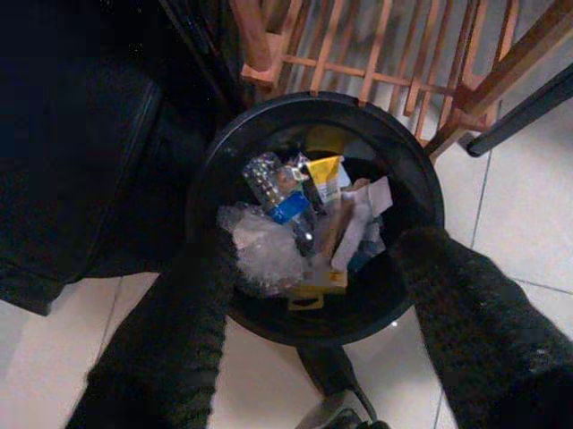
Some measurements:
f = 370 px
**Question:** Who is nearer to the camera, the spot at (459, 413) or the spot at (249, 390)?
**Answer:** The spot at (459, 413)

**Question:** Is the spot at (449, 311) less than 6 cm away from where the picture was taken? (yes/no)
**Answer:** No

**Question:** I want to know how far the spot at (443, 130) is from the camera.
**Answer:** 41.4 cm

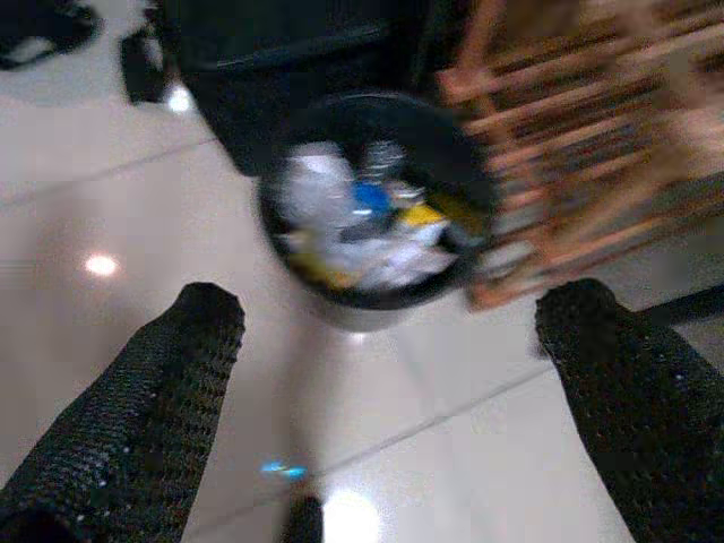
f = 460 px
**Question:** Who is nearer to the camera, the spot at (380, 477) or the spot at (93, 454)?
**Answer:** The spot at (93, 454)

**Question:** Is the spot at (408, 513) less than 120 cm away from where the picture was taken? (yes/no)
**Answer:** Yes

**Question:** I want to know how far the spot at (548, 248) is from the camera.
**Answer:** 58.3 cm

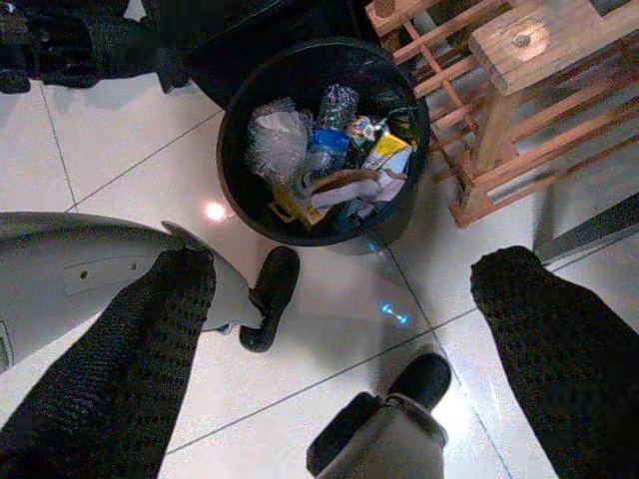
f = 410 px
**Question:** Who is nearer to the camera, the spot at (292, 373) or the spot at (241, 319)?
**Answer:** The spot at (241, 319)

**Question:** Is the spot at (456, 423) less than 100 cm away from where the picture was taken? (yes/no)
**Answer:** Yes

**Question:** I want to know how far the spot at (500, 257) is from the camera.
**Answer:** 9.6 cm

